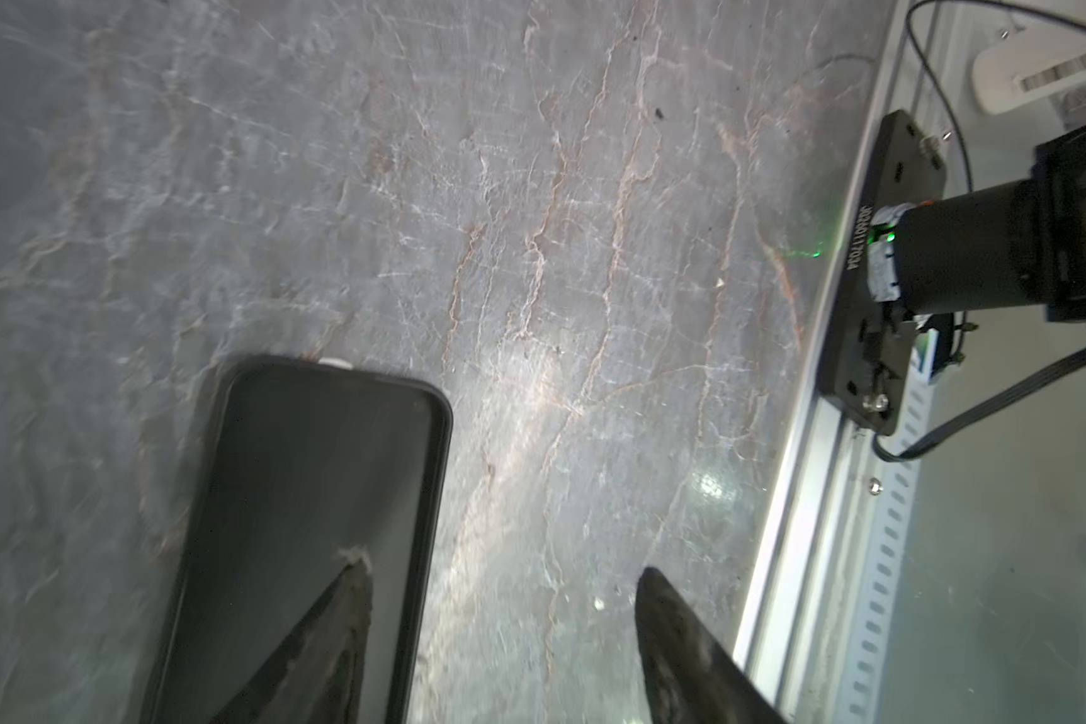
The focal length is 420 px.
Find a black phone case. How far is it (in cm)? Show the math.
Position in the image: (306, 479)
Endpoints: (188, 536), (427, 576)
Apparent size = sqrt((427 - 188)^2 + (576 - 536)^2) = 242 px
Real size: about 7.6 cm
Distance = focal length * real size / apparent size = 420 * 7.6 / 242 = 13.2 cm
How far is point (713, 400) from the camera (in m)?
0.217
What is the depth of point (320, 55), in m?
0.149
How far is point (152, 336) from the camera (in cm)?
12.6
